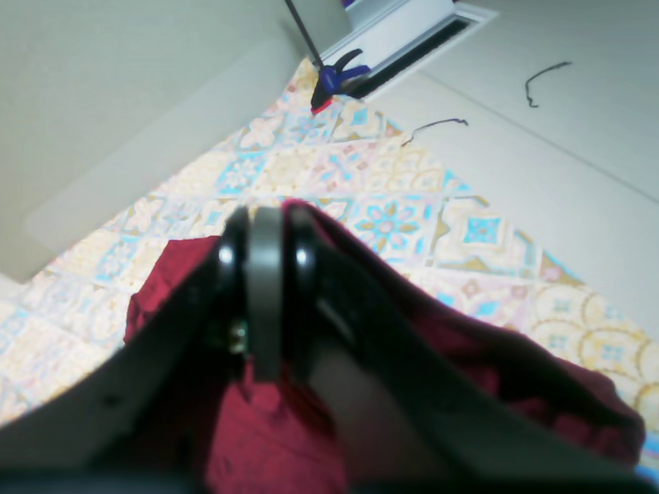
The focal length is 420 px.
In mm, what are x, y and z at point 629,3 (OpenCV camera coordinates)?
(316, -260, 489)

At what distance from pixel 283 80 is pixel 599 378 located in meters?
0.59

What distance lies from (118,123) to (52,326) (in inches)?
13.09

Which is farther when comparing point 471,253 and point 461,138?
point 461,138

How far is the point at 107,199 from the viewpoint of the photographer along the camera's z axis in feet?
2.24

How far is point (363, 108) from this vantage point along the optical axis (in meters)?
0.58

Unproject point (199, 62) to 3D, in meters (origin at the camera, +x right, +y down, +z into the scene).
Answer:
(-0.200, -0.282, 0.619)

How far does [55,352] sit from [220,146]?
411 mm

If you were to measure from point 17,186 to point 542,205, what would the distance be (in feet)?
2.37

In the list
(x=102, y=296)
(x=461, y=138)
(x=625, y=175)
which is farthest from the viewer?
(x=102, y=296)

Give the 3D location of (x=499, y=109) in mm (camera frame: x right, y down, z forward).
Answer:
(177, -146, 472)

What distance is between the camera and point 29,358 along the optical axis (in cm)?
56.0

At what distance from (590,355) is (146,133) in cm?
63.8

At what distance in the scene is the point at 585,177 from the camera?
0.38 meters

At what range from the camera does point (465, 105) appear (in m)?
0.50

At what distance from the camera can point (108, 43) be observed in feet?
1.82

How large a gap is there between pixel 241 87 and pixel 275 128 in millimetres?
90

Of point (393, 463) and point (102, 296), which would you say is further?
point (102, 296)

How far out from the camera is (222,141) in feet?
2.31

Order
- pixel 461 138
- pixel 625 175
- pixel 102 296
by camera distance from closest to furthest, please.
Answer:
pixel 625 175 → pixel 461 138 → pixel 102 296

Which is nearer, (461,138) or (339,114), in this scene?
(461,138)

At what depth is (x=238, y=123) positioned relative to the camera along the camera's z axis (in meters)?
0.70

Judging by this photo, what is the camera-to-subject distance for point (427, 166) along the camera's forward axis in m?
0.46
